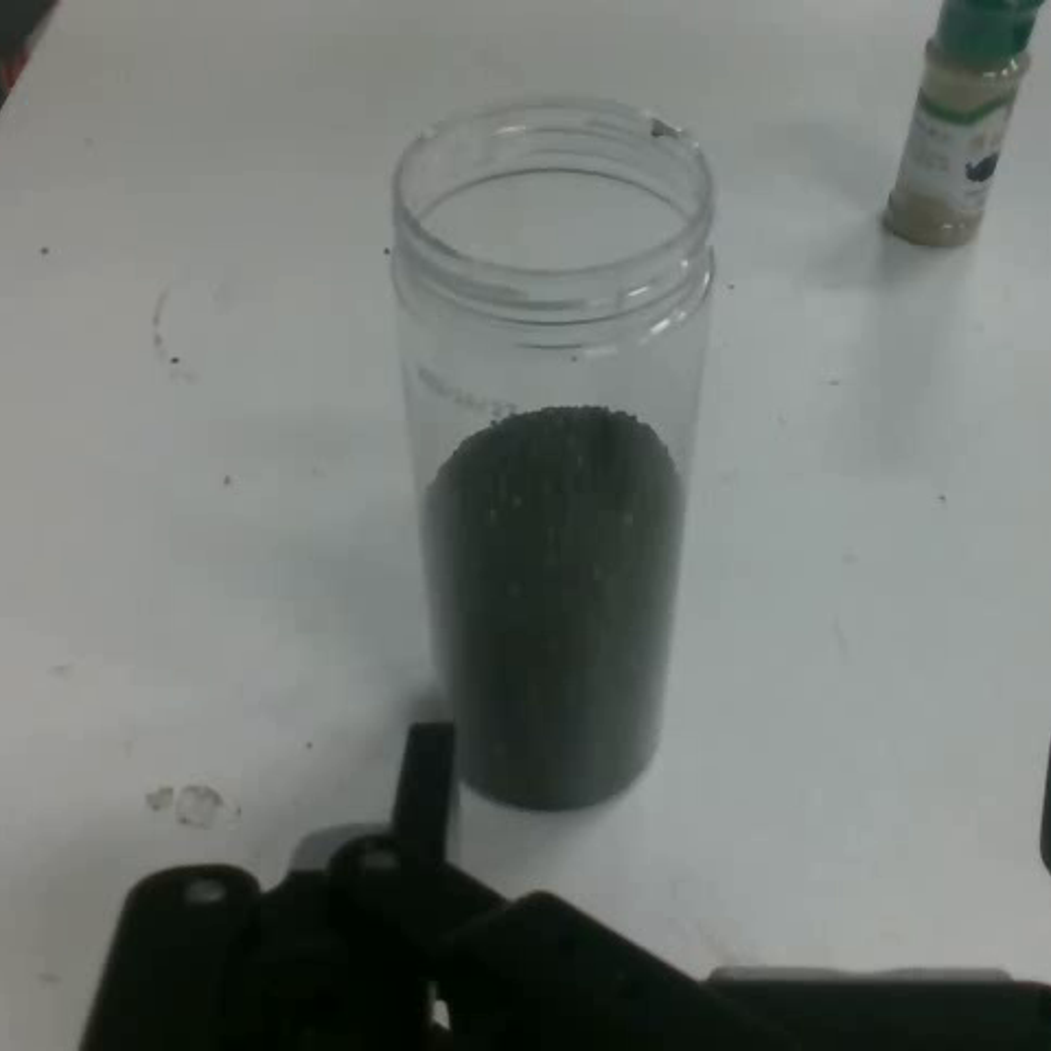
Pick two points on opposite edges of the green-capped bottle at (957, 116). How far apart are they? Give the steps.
True span ~ 3.5 cm
Endpoints: (914, 106), (1006, 129)
Apparent span = sqrt((1006 - 914)**2 + (129 - 106)**2) = 95 px
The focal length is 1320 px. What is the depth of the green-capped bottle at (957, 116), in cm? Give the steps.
Distance from the camera = focal length * true span / apparent span = 1320 * 3.5 / 95 = 48.6 cm
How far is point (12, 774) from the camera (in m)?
0.371
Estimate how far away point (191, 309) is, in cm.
51.6
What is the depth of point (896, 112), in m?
0.613
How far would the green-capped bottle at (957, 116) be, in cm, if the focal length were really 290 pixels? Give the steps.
Distance from the camera = focal length * true span / apparent span = 290 * 3.5 / 95 = 10.7 cm
